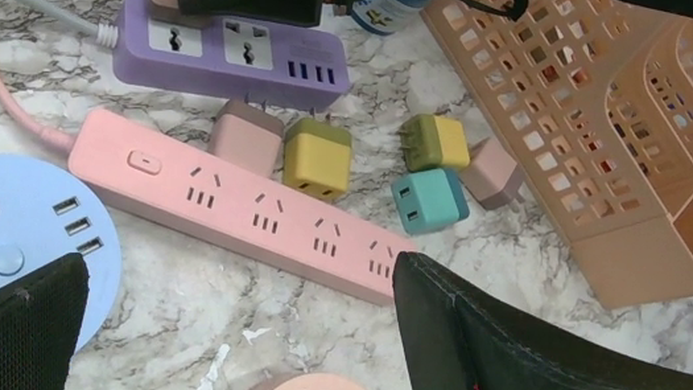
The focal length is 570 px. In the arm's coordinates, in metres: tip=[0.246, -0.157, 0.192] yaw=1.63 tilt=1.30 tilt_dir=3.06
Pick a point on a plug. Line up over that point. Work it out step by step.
Plug: at (244, 140)
Where the gripper would land: (95, 348)
Error right in the image ≈ 0.072 m
Error up in the image ≈ 0.125 m
Image right, in the arm's axes = (cos(yaw), sin(yaw)) = (cos(1.63), sin(1.63)) = (-0.059, 0.998)
Image up, in the arm's axes = (-sin(yaw), cos(yaw)) = (-0.998, -0.059)
Move = error right × image right + error up × image up = 0.072 × (-0.059, 0.998) + 0.125 × (-0.998, -0.059) = (-0.129, 0.064) m
Target = tip + move = (0.246, -0.157) + (-0.129, 0.064) = (0.117, -0.093) m
Length of the move = √((-0.129)² + 0.064²) = 0.144 m
Lined up before the move (within 0.02 m)? 0.144 ≥ 0.02, so no
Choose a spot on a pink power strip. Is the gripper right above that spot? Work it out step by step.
Pink power strip: at (152, 176)
Where the gripper would land: (95, 348)
Error right in the image ≈ 0.015 m
Error up in the image ≈ 0.089 m
Image right, in the arm's axes = (cos(yaw), sin(yaw)) = (cos(1.63), sin(1.63)) = (-0.059, 0.998)
Image up, in the arm's axes = (-sin(yaw), cos(yaw)) = (-0.998, -0.059)
Move = error right × image right + error up × image up = 0.015 × (-0.059, 0.998) + 0.089 × (-0.998, -0.059) = (-0.090, 0.010) m
Target = tip + move = (0.246, -0.157) + (-0.090, 0.010) = (0.156, -0.147) m
Length of the move = √((-0.090)² + 0.010²) = 0.091 m
Lined up (within 0.02 m)? 0.091 ≥ 0.02, so no
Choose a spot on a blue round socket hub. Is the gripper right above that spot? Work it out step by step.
Blue round socket hub: at (0, 212)
Where the gripper would land: (95, 348)
Error right in the image ≈ -0.057 m
Error up in the image ≈ 0.056 m
Image right, in the arm's axes = (cos(yaw), sin(yaw)) = (cos(1.63), sin(1.63)) = (-0.059, 0.998)
Image up, in the arm's axes = (-sin(yaw), cos(yaw)) = (-0.998, -0.059)
Move = error right × image right + error up × image up = -0.057 × (-0.059, 0.998) + 0.056 × (-0.998, -0.059) = (-0.053, -0.060) m
Target = tip + move = (0.246, -0.157) + (-0.053, -0.060) = (0.193, -0.217) m
Length of the move = √((-0.053)² + (-0.060)²) = 0.080 m
Lined up (within 0.02 m)? 0.080 ≥ 0.02, so no
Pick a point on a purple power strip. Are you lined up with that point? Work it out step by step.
Purple power strip: at (256, 61)
Where the gripper would land: (95, 348)
Error right in the image ≈ 0.078 m
Error up in the image ≈ 0.182 m
Image right, in the arm's axes = (cos(yaw), sin(yaw)) = (cos(1.63), sin(1.63)) = (-0.059, 0.998)
Image up, in the arm's axes = (-sin(yaw), cos(yaw)) = (-0.998, -0.059)
Move = error right × image right + error up × image up = 0.078 × (-0.059, 0.998) + 0.182 × (-0.998, -0.059) = (-0.186, 0.067) m
Target = tip + move = (0.246, -0.157) + (-0.186, 0.067) = (0.060, -0.090) m
Length of the move = √((-0.186)² + 0.067²) = 0.198 m
Lined up (within 0.02 m)? 0.198 ≥ 0.02, so no
